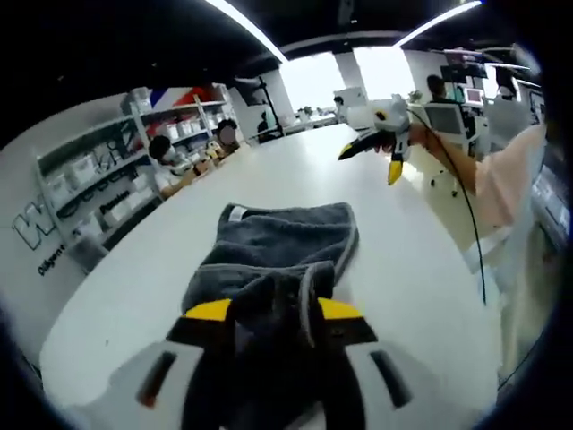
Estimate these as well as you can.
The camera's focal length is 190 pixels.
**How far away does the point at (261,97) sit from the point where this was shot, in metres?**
1.817 m

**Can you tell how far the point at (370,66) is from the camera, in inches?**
146.4 in

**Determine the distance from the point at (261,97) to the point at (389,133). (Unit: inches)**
75.9 in

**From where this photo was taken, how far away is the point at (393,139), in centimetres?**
33.8 cm

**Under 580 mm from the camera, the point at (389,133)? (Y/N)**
Y

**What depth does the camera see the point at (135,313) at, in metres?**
0.260 m

